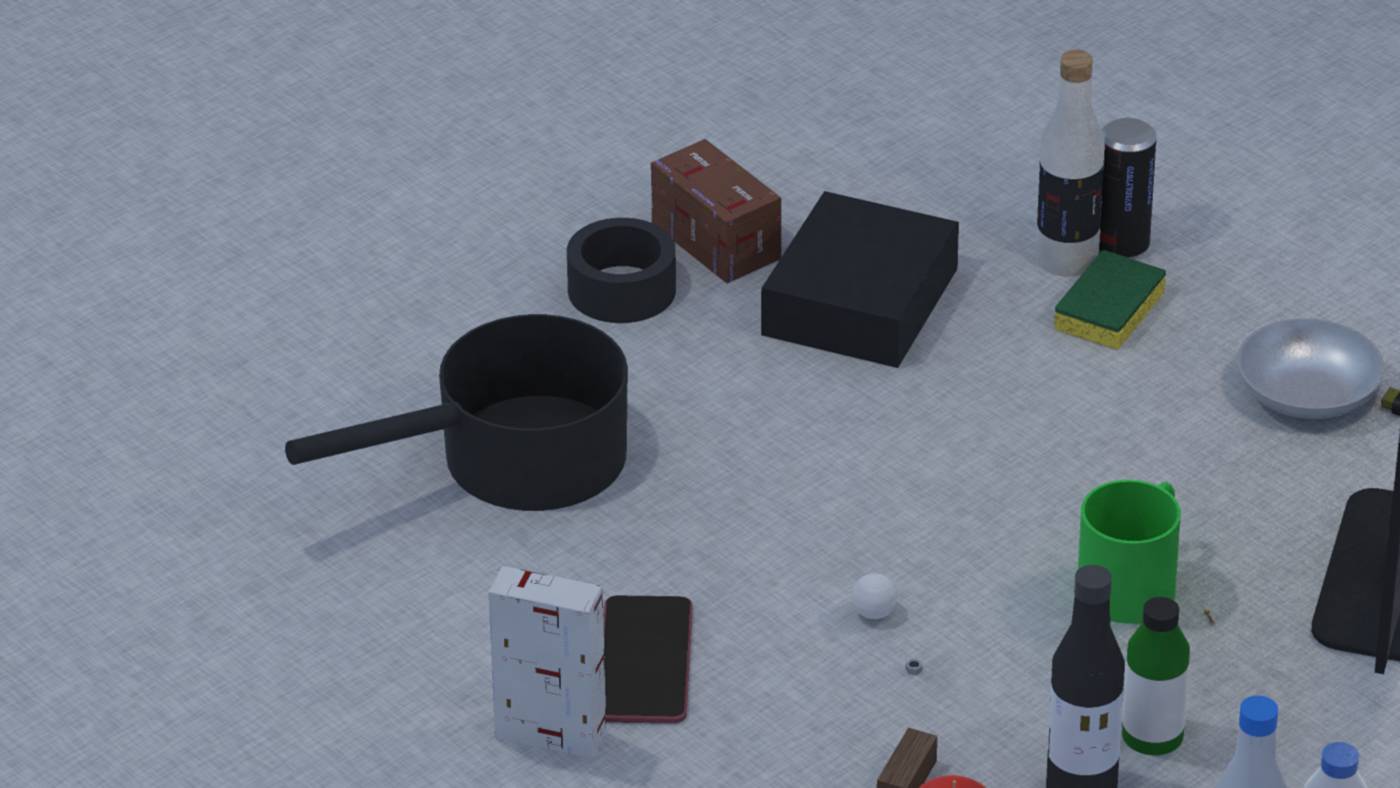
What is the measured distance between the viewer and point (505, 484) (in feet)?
14.404

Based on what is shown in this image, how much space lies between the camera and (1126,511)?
4.310 metres

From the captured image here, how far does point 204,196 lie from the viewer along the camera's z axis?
4786 mm

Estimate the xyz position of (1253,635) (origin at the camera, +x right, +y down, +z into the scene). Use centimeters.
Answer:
(48.1, 21.0, 426.6)

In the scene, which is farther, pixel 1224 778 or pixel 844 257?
pixel 844 257

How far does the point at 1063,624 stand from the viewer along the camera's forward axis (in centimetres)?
428.0

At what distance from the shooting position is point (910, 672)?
4.228m

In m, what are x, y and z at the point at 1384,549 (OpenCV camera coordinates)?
(0.606, 0.138, 4.340)

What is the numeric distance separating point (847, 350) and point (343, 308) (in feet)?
1.580

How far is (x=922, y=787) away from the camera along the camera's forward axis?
158.29 inches

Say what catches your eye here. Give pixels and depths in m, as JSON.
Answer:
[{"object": "pot", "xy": [515, 414], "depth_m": 4.509}, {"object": "bowl", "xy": [1310, 367], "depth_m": 4.555}]

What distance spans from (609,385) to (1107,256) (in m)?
0.515

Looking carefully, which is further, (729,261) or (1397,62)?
(1397,62)

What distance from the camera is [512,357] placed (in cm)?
449.9

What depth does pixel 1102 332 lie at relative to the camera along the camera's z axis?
15.022 ft

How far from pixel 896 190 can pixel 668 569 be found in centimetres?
60.9

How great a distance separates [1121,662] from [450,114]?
3.824ft

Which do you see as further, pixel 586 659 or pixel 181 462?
pixel 181 462
